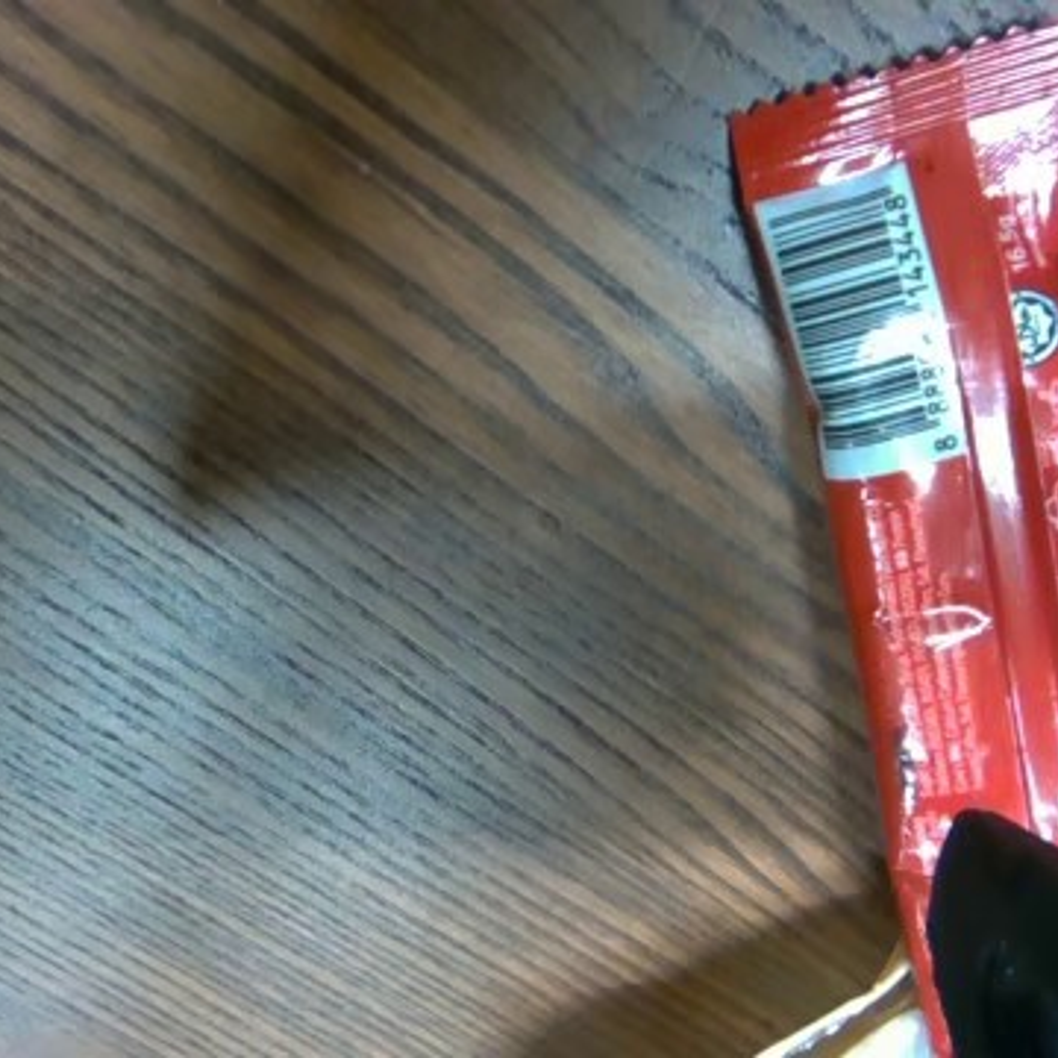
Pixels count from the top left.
What's the span of the white barcode along its longest direction? Measure in millimeters. Answer in JSON. -> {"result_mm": 33}
If I drew a straight line from the red stick packet at (912, 174) to the white barcode at (847, 245), how long would it be? Measure in millimeters. Answer in JSON. -> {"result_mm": 9}
